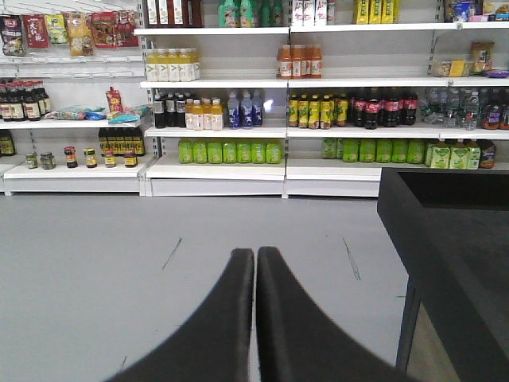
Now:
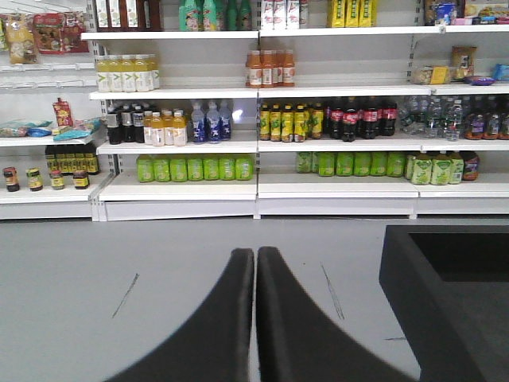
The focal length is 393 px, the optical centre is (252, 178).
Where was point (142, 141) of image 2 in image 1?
[184, 126]
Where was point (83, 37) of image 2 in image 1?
[135, 33]
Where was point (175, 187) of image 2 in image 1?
[211, 168]
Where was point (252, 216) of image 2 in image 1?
[280, 196]
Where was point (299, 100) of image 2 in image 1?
[325, 90]
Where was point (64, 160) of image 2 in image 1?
[115, 142]
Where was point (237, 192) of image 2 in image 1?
[267, 173]
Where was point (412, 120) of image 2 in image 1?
[432, 111]
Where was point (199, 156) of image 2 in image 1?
[233, 140]
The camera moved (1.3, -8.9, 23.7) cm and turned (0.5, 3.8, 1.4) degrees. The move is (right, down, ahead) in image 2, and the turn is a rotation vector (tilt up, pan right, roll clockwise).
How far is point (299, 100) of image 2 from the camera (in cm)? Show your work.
Same point in image 1: (325, 90)
Lens distortion: small
Without the rotation = (325, 90) rotated by (-0.5, -3.8, -1.4) degrees = (296, 93)
Disparity in y = 93 - 100 = -7 px, too small to triangulate
Depth ~ 228.1 cm
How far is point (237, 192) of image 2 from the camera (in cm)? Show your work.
Same point in image 1: (267, 173)
Lens distortion: small
Without the rotation = (267, 173) rotated by (-0.5, -3.8, -1.4) degrees = (241, 176)
Disparity in y = 176 - 192 = -16 px
Pixels from centre = 176 - 178 = -2 px
Depth = (focal length * move down - pixels from centre * move ahead) / disparity = (393 * (-8.9) - (-2) * 23.7) / (-16) = (-3497.7 - (-47.4)) / (-16) = -3450.3 / (-16) = 215.6 cm
